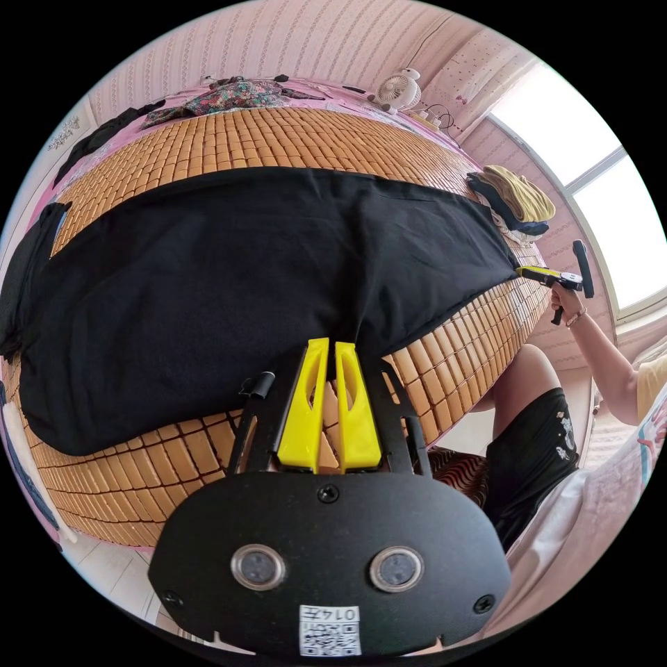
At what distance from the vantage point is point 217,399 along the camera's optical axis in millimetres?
140

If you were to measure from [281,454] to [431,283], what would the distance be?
248 millimetres

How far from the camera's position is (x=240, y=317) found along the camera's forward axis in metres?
0.156

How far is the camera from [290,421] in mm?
73

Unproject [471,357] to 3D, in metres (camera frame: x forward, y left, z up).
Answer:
(0.232, -0.188, -0.024)

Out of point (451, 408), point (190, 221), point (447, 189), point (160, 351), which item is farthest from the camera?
point (447, 189)

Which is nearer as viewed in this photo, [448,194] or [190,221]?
[190,221]

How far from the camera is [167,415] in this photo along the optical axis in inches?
4.68

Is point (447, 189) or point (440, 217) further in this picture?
point (447, 189)

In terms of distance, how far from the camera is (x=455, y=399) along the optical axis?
0.206 m

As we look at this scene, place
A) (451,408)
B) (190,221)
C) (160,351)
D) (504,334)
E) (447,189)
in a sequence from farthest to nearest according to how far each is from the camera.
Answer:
(447,189), (504,334), (451,408), (190,221), (160,351)

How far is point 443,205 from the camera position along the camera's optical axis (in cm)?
30.7

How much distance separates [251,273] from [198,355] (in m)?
0.089

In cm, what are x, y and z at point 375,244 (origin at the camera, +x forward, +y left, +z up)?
(21.1, -4.7, 11.3)

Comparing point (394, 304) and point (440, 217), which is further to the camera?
point (440, 217)

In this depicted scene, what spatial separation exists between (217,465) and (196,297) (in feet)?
0.481

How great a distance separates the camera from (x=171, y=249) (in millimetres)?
141

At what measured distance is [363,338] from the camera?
0.189 m

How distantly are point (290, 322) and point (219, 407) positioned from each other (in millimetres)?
96

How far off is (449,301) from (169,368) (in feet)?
1.047

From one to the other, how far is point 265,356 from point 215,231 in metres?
0.143

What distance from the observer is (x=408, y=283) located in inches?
8.60

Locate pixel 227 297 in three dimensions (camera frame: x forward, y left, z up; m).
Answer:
(0.157, 0.097, 0.039)
